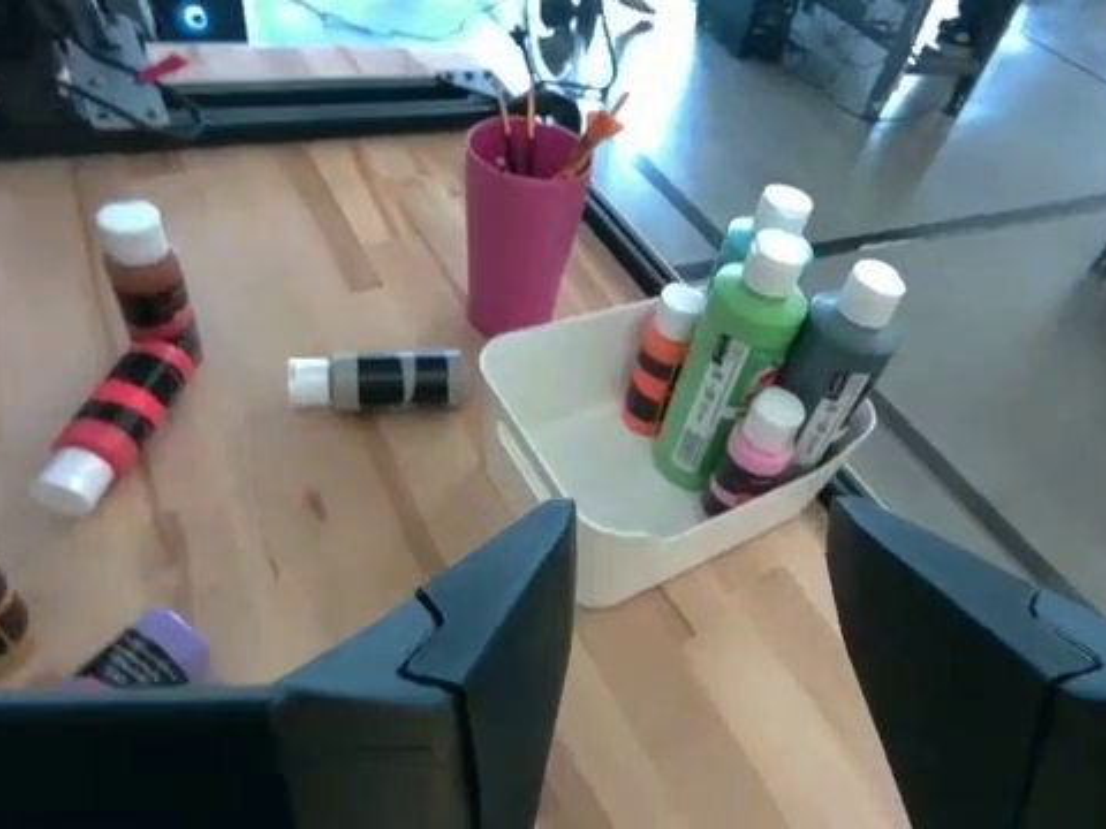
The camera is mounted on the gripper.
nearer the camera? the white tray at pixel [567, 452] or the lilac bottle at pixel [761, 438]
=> the lilac bottle
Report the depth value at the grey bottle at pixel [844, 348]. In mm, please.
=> About 367 millimeters.
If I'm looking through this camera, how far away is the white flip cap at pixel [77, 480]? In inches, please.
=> Around 13.6 inches.
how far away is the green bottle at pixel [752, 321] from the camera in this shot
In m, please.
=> Estimated at 0.364 meters.
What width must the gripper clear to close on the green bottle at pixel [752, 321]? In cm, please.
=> That'd be about 4.6 centimeters.
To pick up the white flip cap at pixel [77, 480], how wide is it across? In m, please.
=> About 0.026 meters.
